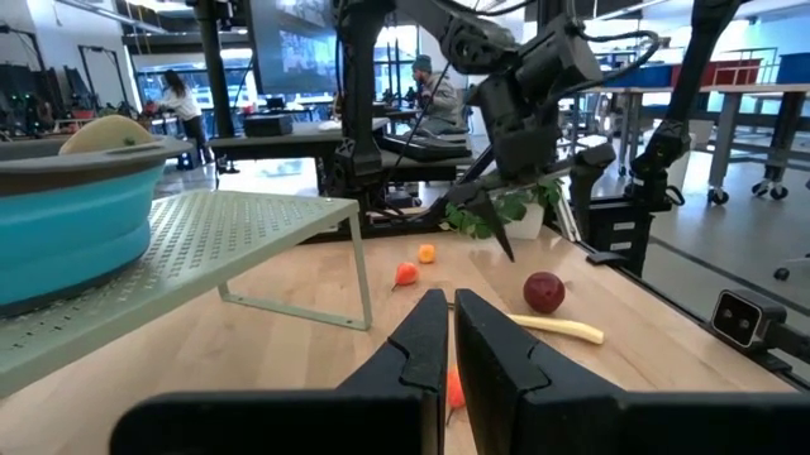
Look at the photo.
Edge to edge, how wide is the dark red ball (cm)?
around 4.6 centimeters
camera to the dark red ball distance pls
(Unit: cm)
around 46.7 centimeters
